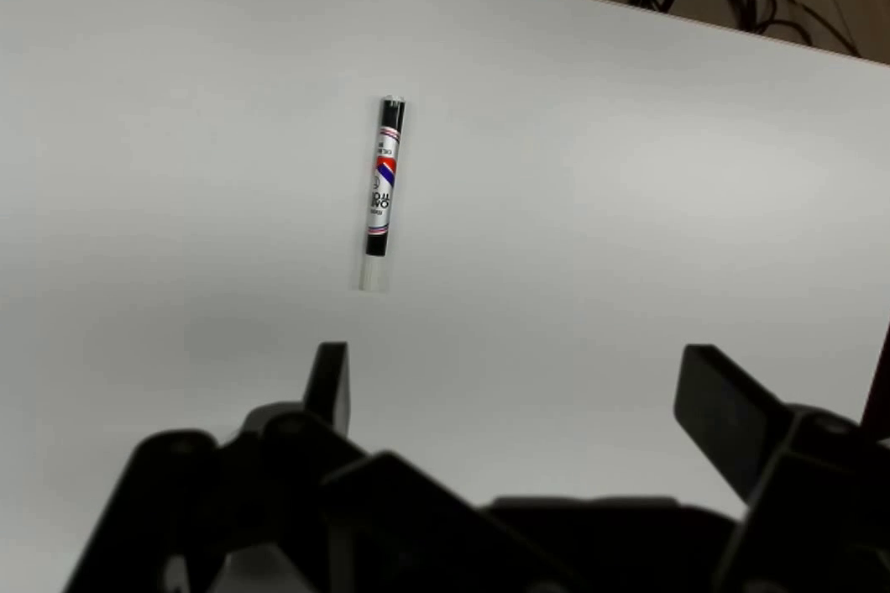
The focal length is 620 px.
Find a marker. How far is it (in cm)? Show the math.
Position in the image: (393, 104)
Edges: (370, 291), (393, 96)
Size in pixels = √((393 - 370)² + (291 - 96)²) = 196 px
Physical size ≈ 15.0 cm
Depth = focal length · physical size / size in pixels = 620 · 15.0 / 196 = 47.4 cm
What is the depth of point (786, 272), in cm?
58.2
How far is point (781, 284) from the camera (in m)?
0.583
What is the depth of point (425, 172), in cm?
47.9
